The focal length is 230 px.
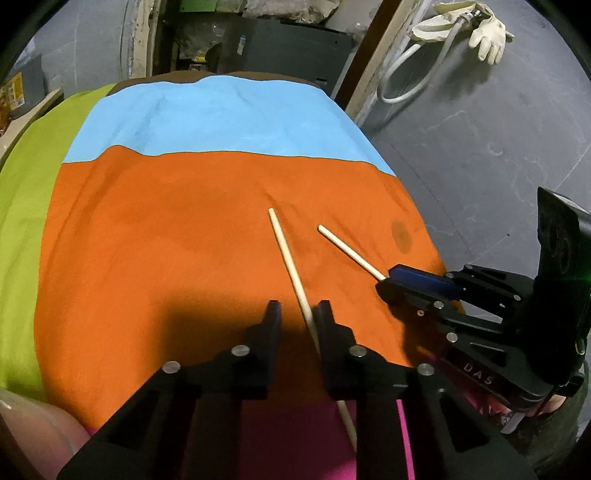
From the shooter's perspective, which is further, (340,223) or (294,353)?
(340,223)

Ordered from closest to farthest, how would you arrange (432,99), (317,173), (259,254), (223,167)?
(259,254) < (223,167) < (317,173) < (432,99)

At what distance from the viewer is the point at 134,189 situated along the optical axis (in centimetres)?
12.5

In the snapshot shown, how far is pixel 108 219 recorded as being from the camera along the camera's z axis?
10.8 cm

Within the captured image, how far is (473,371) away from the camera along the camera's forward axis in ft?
0.245

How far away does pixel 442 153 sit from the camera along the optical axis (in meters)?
0.559

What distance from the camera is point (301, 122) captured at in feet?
0.731

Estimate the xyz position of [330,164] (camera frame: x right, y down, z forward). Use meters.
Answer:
(0.032, -0.080, 0.202)

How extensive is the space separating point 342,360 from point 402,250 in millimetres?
133

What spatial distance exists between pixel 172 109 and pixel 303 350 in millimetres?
242

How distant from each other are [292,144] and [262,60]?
836 millimetres

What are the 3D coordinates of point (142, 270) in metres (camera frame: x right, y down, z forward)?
(-0.088, 0.012, 0.107)

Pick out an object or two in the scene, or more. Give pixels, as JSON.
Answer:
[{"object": "translucent utensil holder", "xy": [26, 425]}]

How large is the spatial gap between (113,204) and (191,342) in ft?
0.344

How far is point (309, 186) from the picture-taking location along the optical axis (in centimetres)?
18.1

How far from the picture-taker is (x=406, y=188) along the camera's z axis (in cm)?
72.4

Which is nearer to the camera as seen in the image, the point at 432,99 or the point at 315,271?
the point at 315,271

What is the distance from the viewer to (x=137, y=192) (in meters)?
0.125
